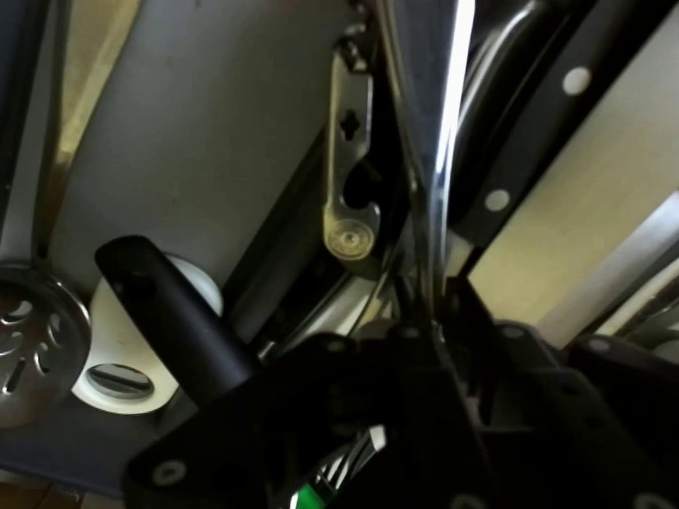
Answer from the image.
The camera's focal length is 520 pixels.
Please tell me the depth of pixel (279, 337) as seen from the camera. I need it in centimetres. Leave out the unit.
21.3
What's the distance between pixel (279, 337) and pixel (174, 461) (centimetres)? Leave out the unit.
12.8
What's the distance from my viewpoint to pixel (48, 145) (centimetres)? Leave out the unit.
15.7
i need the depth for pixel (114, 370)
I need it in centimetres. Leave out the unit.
23.9
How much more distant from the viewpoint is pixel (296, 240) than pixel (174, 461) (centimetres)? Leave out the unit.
9.6
